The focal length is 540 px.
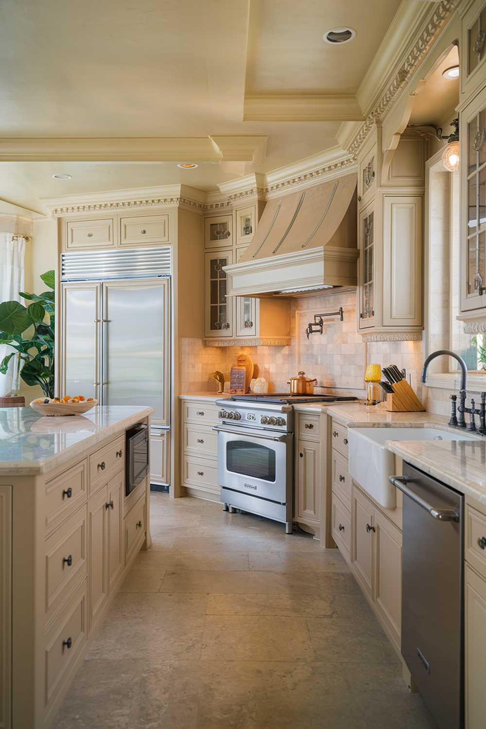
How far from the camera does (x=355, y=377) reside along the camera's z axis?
175 inches

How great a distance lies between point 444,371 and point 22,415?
2.57m

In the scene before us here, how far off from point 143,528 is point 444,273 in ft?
8.34

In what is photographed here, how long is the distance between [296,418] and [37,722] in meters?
2.69

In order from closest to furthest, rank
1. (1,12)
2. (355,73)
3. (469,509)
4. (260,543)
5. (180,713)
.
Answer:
(469,509) < (180,713) < (1,12) < (355,73) < (260,543)

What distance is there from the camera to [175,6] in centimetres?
247

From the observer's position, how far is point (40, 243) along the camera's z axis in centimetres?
646

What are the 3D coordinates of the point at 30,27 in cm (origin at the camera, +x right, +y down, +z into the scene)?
(-106, -169, 268)

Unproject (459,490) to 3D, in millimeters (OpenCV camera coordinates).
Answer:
(586, 340, 1450)

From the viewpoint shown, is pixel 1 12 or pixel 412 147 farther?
pixel 412 147

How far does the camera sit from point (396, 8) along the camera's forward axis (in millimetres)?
2574

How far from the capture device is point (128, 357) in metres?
5.38

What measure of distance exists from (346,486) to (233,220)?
3085 mm

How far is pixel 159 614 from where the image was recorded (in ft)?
8.99

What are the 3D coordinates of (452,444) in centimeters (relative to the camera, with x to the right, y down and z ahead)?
(78, 30, 200)

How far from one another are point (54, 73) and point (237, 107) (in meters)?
1.12

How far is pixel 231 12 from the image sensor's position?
2488mm

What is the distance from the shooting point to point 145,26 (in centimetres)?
264

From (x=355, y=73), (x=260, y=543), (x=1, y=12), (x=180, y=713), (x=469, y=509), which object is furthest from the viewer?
(x=260, y=543)

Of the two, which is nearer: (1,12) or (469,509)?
(469,509)

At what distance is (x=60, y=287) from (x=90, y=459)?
3739 millimetres

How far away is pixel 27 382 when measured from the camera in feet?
20.3

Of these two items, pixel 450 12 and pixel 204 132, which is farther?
pixel 204 132
